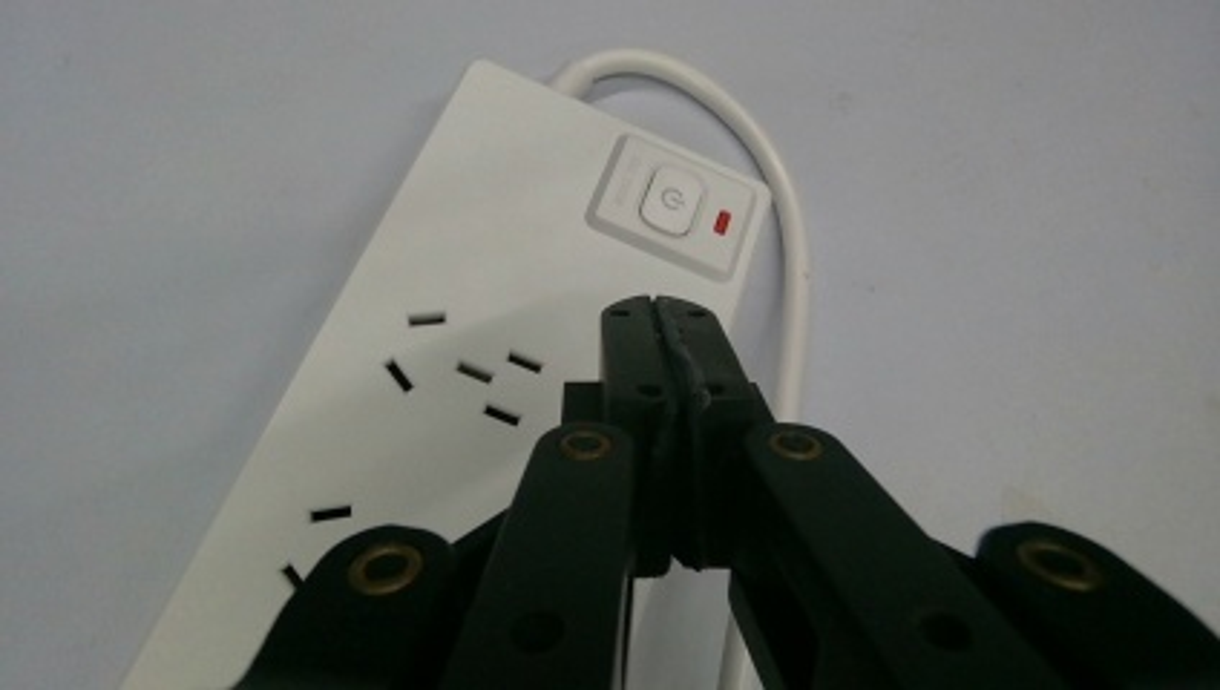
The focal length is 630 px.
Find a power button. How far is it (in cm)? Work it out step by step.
Pixel: (668, 199)
Endpoints: (646, 190), (693, 211)
Apparent span = sqrt((693 - 646)**2 + (211 - 190)**2) = 51 px
True span ~ 1.3 cm
Depth = focal length * true span / apparent span = 630 * 1.3 / 51 = 16.1 cm
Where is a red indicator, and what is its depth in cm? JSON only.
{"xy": [723, 222], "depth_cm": 15.7}
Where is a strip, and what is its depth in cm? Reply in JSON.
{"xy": [433, 418], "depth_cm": 13.2}
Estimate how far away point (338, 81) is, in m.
0.176
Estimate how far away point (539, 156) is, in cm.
15.4
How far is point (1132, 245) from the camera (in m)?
0.217
